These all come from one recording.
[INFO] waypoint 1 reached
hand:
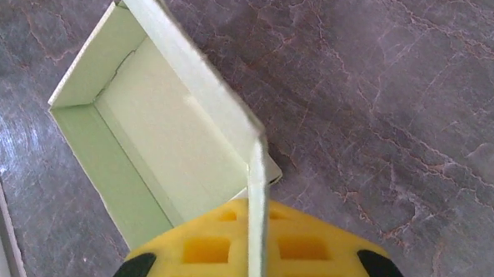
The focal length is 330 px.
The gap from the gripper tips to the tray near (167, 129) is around 16 centimetres.
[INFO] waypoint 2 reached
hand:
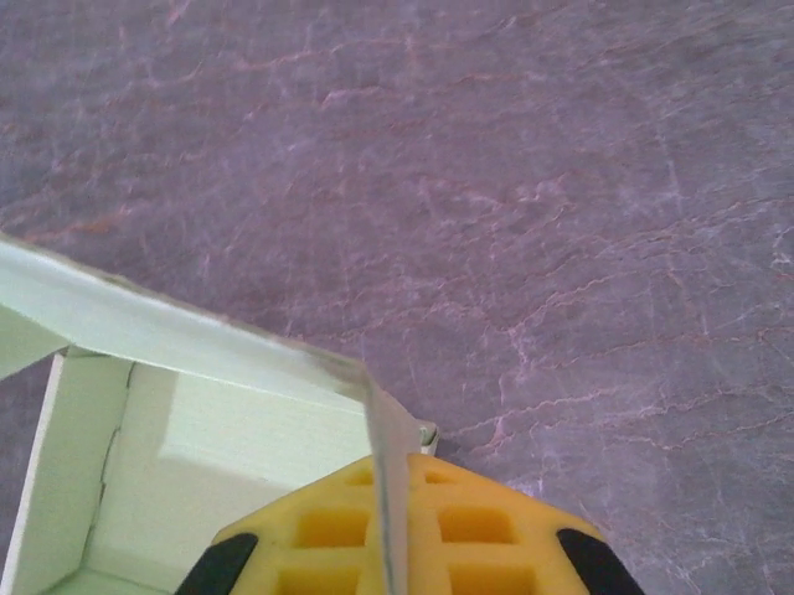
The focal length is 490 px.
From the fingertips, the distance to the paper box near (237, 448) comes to 16 centimetres.
